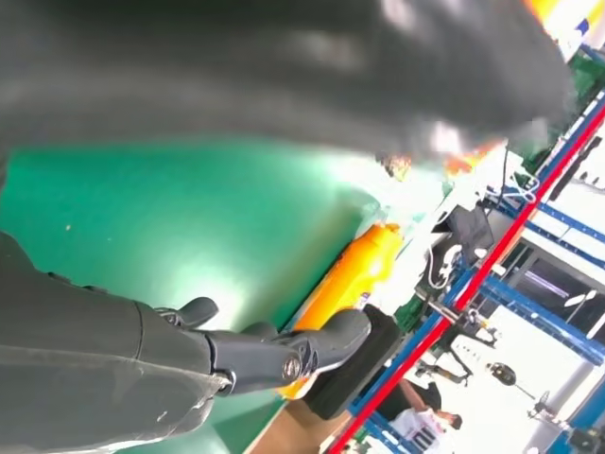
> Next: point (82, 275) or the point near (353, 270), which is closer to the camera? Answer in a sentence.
Point (82, 275) is closer to the camera.
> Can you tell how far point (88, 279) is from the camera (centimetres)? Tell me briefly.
Around 26.9cm.
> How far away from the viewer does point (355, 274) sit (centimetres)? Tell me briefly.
About 59.0cm.
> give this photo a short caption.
robot hand over a green surface in a workshop
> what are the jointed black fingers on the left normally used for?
gripping and picking things up
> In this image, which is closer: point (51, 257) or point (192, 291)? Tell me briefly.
Going with point (51, 257).
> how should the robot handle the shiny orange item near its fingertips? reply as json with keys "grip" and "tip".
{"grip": "gentle, around the sides", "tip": "keep clear of the white cables nearby when lifting"}
